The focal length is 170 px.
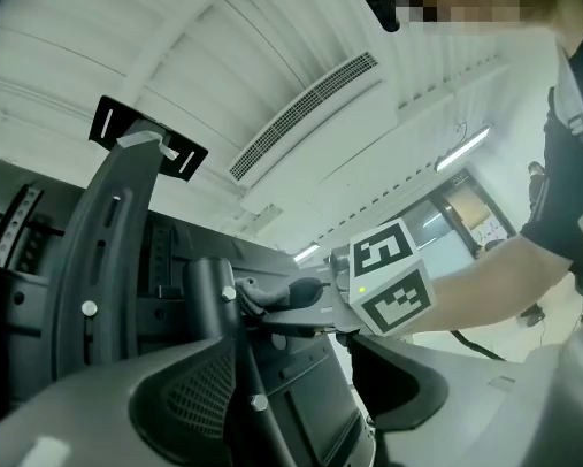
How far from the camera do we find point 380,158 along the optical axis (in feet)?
7.12

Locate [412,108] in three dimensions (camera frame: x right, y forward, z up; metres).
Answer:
(1.293, 1.483, 1.405)

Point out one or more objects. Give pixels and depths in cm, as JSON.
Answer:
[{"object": "grey wad", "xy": [262, 295], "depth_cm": 18.0}]

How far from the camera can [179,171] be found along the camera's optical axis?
1.261 ft

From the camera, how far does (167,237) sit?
0.24 m

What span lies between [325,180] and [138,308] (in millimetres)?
1843

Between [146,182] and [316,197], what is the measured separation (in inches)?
92.41

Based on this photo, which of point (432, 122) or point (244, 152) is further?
point (432, 122)

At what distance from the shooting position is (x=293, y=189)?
5.565 ft

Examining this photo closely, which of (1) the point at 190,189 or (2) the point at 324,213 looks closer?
(1) the point at 190,189

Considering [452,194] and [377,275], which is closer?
[377,275]

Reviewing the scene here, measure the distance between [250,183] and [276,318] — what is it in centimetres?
145.8

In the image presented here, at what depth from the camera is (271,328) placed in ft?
0.58

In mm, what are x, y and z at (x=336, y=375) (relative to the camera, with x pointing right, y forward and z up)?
(127, 387, -398)

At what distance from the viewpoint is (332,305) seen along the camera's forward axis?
0.527 feet

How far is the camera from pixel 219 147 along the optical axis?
4.543 feet

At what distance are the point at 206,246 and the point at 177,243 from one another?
0.07m

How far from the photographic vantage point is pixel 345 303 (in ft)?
0.51
